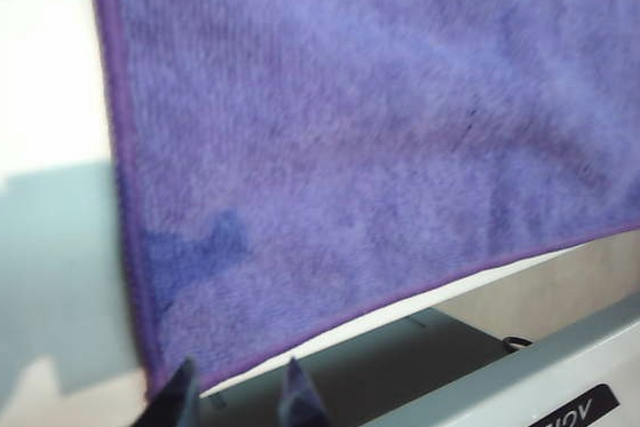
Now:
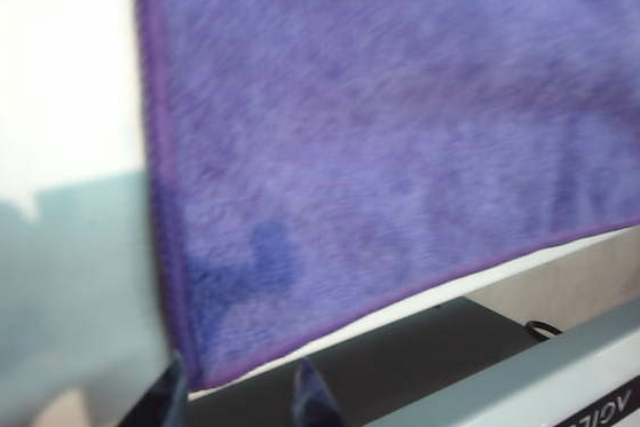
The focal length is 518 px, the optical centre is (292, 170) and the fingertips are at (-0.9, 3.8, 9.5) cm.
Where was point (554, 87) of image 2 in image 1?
[477, 130]
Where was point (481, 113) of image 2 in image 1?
[413, 155]
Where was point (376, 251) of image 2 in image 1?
[324, 278]
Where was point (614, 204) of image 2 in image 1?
[550, 228]
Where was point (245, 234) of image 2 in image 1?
[204, 268]
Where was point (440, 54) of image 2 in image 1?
[367, 111]
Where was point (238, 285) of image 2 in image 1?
[199, 312]
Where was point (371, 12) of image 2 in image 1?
[304, 81]
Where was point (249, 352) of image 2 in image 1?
[211, 369]
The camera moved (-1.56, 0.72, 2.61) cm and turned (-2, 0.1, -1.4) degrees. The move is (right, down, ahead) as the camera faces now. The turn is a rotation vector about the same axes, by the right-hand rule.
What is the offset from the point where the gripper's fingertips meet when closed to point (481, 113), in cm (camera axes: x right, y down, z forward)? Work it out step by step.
Same point in image 1: (413, 155)
Lens distortion: small
Corrected for the turn = (413, 155) rotated by (2, -0.1, 1.4) degrees = (413, 140)
Disparity in x = 413 - 481 = -68 px
Pixels from centre = 413 - 292 = 121 px
Depth = (focal length * move right - pixels from centre * move ahead) / disparity = (518 * (-1.56) - 121 * 2.61) / (-68) = (-808.08 - 315.81) / (-68) = -1123.89 / (-68) = 16.5 cm
Right of the camera = (x - centre x) * depth / focal length = (481 - 292) * 16.5 / 518 = 6.0 cm
Down from the camera = (y - centre y) * depth / focal length = (113 - 170) * 16.5 / 518 = -1.8 cm
From the fingertips = (right, down, depth) - fingertips = (6.0, -1.8, 16.5) - (-0.9, 3.8, 9.5) = (6.9, -5.6, 7.0) cm
Would the fingertips close on that exact spot? no
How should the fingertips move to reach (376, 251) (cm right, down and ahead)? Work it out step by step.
Same point in image 1: (324, 278)
Lens distortion: small
Corrected for the turn = (324, 278) rotated by (2, -0.1, 1.4) degrees = (320, 260)
Disparity in x = 320 - 376 = -56 px
Pixels from centre = 320 - 292 = 28 px
Depth = (focal length * move right - pixels from centre * move ahead) / disparity = (518 * (-1.56) - 28 * 2.61) / (-56) = (-808.08 - 73.08) / (-56) = -881.16 / (-56) = 15.7 cm
Right of the camera = (x - centre x) * depth / focal length = (376 - 292) * 15.7 / 518 = 2.5 cm
Down from the camera = (y - centre y) * depth / focal length = (251 - 170) * 15.7 / 518 = 2.5 cm
From the fingertips = (right, down, depth) - fingertips = (2.5, 2.5, 15.7) - (-0.9, 3.8, 9.5) = (3.4, -1.3, 6.2) cm
Would the fingertips close on that exact spot? no
